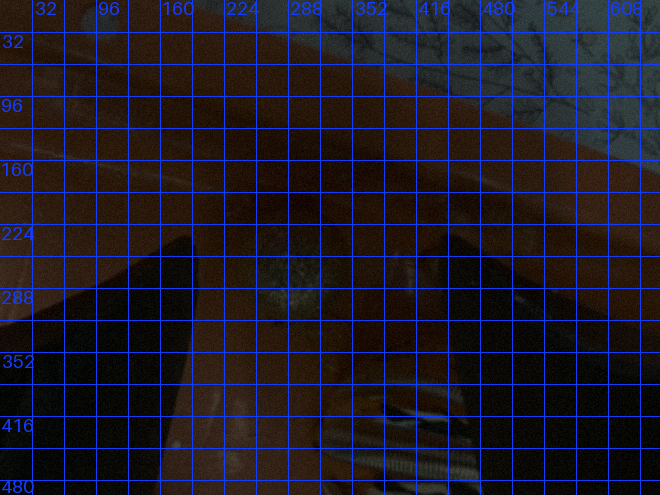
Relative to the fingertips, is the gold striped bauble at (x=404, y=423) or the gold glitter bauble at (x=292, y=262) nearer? the gold glitter bauble
